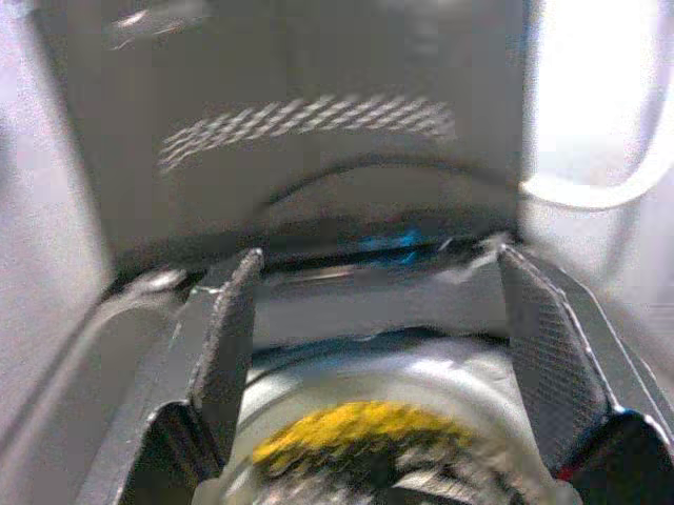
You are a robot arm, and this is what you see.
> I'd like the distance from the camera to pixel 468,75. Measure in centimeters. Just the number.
38.3
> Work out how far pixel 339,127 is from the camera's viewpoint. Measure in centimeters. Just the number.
39.8
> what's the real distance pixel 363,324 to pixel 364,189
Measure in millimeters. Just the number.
140
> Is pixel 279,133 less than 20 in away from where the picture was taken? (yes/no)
yes
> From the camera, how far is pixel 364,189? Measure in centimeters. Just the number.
42.7
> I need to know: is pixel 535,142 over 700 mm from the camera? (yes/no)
no
